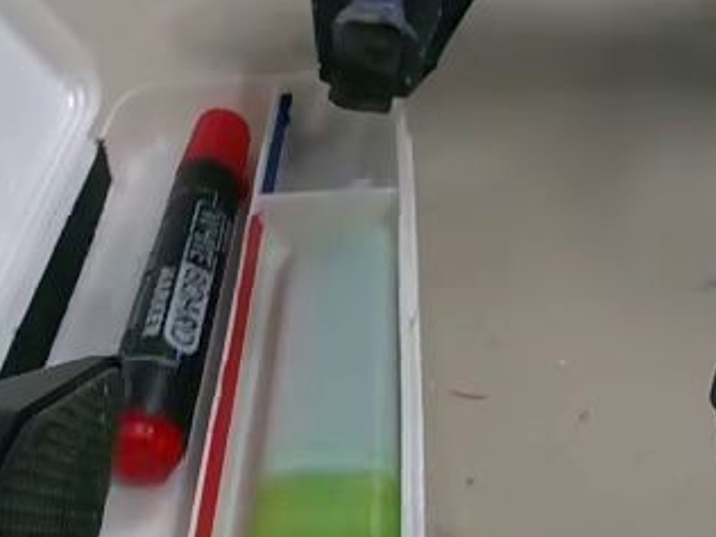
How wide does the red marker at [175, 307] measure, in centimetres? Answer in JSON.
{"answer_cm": 1.6}

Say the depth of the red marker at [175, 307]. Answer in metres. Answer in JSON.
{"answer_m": 0.194}

